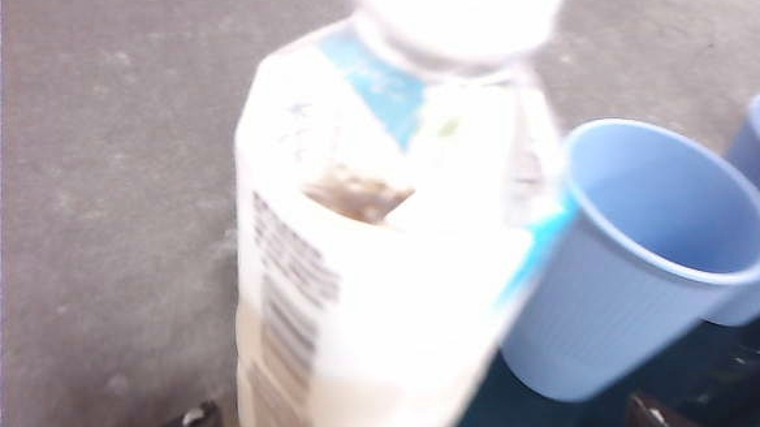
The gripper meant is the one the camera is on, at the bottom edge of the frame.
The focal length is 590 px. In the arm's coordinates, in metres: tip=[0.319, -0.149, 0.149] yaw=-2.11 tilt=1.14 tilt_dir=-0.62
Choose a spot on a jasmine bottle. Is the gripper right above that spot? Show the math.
Jasmine bottle: pixel (379, 285)
Spot straight below the gripper: (431, 415)
Offset right in the image ≈ -0.015 m
Offset up in the image ≈ 0.000 m
Image right, in the arm's axes = (cos(yaw), sin(yaw)) = (cos(-2.11), sin(-2.11)) = (-0.513, -0.858)
Image up, in the arm's axes = (-sin(yaw), cos(yaw)) = (0.858, -0.513)
Move = offset right · image right + offset up · image up = -0.015 · (-0.513, -0.858) + 0.000 · (0.858, -0.513) = (0.008, 0.013) m
New position = tip + move = (0.319, -0.149) + (0.008, 0.013) = (0.327, -0.136) m
Length of the move = √(0.008² + 0.013²) = 0.015 m
Lined up (within 0.02 m)? 0.015 < 0.02, so yes
